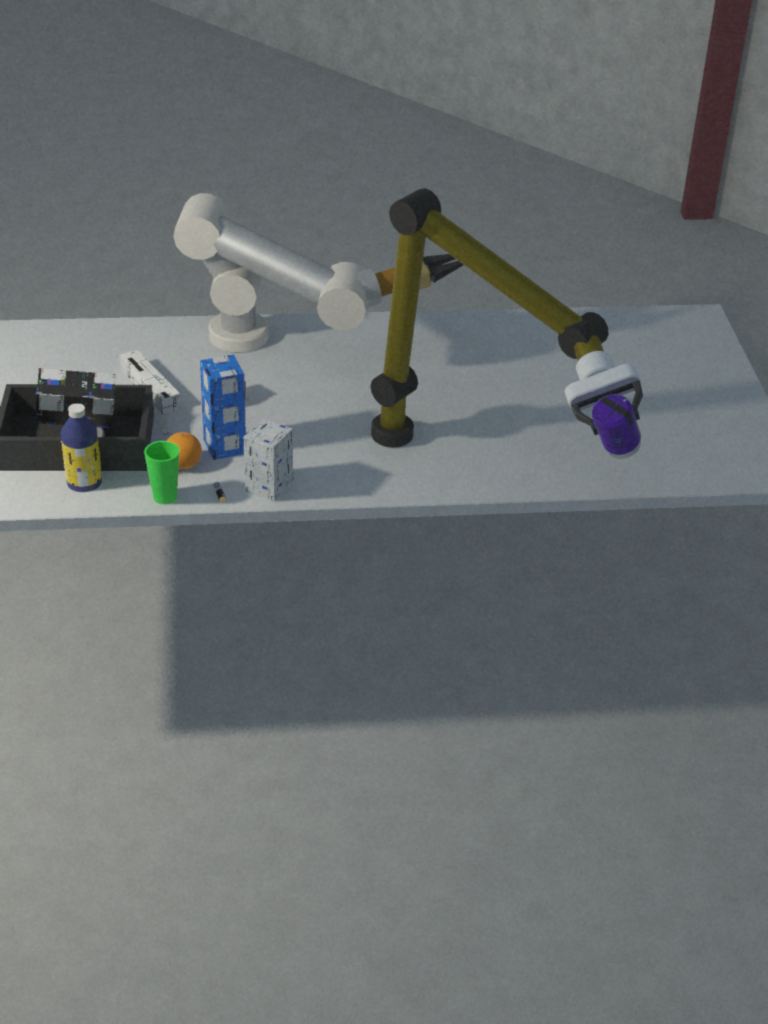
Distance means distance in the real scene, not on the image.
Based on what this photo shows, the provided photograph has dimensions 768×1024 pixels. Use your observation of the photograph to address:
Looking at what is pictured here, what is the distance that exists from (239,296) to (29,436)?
0.556m

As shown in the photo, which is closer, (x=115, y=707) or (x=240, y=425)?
(x=240, y=425)

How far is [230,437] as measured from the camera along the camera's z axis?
318.2cm

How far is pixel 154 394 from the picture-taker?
3321mm

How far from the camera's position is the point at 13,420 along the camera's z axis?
3.275 m

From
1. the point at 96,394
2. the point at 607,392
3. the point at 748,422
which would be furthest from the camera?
the point at 748,422

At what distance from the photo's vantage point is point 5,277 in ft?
16.337

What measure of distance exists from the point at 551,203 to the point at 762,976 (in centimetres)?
316.7

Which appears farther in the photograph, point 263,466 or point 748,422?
point 748,422

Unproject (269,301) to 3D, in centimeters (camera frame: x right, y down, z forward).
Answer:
(-35.7, -65.6, 491.6)

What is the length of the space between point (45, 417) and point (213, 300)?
1.624 ft

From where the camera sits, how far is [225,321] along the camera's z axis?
3508mm

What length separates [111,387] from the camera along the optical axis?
3157mm

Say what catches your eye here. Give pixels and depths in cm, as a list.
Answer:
- box (150,375): 336.2 cm

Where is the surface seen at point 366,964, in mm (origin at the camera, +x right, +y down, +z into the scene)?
(-33, 863, 3008)

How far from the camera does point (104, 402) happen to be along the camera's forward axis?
3.146 m

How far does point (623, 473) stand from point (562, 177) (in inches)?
106.15

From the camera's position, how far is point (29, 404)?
10.759 ft
